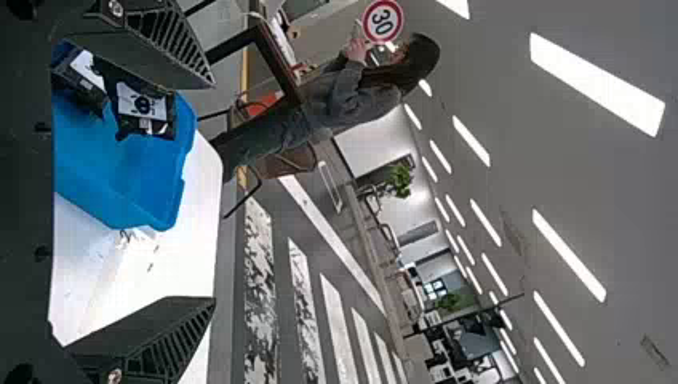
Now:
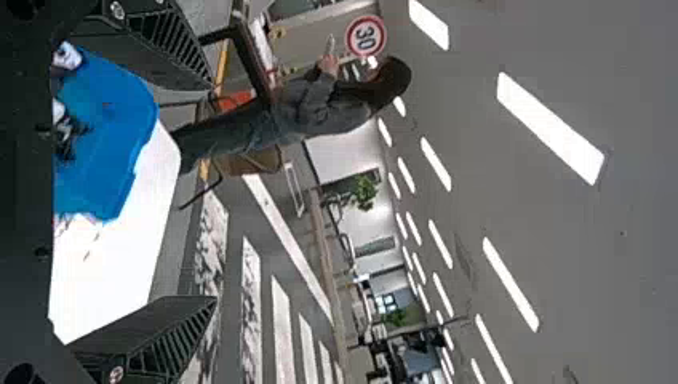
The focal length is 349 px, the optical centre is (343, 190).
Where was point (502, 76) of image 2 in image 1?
[534, 36]
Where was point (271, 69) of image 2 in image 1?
[295, 65]
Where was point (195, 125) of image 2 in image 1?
[229, 133]
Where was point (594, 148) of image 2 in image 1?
[651, 96]
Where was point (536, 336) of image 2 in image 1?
[604, 307]
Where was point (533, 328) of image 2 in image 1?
[599, 299]
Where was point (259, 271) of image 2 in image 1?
[308, 270]
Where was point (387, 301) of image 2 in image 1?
[437, 287]
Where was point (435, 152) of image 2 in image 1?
[469, 130]
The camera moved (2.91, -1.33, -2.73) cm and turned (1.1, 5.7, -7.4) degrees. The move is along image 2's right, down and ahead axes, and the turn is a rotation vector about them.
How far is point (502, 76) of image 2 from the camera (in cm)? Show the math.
Same point in image 1: (534, 36)
Lens distortion: small
Without the rotation = (534, 36) rotated by (-1.1, -5.7, 7.4) degrees = (506, 73)
Parallax in x = 506 - 502 = 4 px, too small to triangulate
Estimated depth ≈ 308.1 cm
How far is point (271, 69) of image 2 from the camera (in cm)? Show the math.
Same point in image 1: (295, 65)
Lens distortion: small
Without the rotation = (295, 65) rotated by (-1.1, -5.7, 7.4) degrees = (276, 63)
Parallax in y = 63 - 69 = -6 px, too small to triangulate
Estimated depth ≈ 152.7 cm
